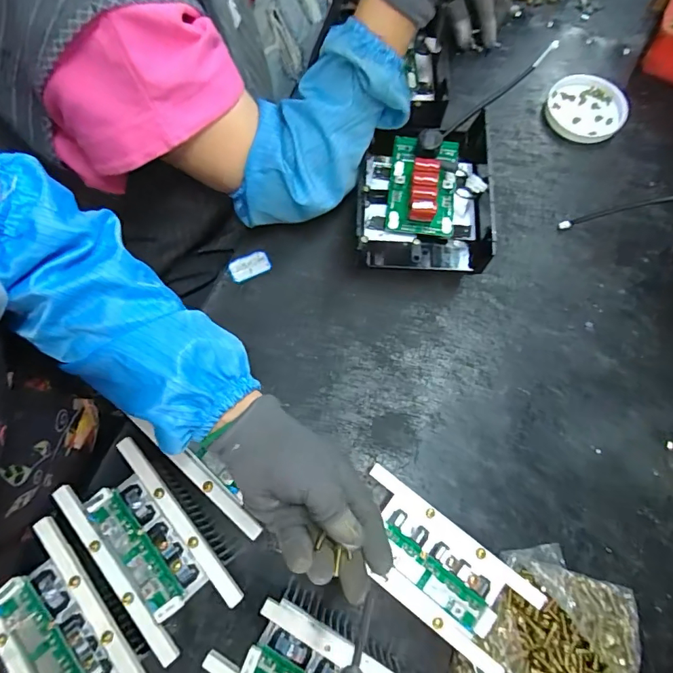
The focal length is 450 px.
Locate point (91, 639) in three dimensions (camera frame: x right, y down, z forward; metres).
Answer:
(-0.210, 0.261, 0.390)

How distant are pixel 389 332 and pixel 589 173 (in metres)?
0.348

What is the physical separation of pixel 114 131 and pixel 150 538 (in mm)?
356

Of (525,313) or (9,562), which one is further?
(525,313)

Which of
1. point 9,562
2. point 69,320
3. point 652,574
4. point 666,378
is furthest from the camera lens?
point 666,378

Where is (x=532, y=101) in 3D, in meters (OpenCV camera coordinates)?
(0.276, -0.330, 0.637)

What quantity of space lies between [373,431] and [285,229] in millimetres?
277

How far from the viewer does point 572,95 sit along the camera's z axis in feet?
2.086

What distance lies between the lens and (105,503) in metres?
0.413

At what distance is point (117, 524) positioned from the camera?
1.345 ft

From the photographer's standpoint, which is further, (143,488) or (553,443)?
(553,443)

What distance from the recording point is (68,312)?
1.000 feet

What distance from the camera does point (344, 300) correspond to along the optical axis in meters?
0.538

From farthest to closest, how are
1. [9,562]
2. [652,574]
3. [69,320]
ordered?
[652,574] → [9,562] → [69,320]

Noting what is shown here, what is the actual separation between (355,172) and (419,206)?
7.7 centimetres

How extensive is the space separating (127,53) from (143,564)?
1.373ft

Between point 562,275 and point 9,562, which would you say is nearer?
point 9,562

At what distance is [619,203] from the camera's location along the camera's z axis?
57.3cm

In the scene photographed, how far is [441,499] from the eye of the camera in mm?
469

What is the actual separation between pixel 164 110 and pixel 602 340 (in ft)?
1.669

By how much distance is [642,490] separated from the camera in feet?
1.529

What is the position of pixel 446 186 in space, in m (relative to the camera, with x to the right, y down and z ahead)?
(0.121, -0.166, 0.503)

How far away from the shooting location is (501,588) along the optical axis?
15.70 inches
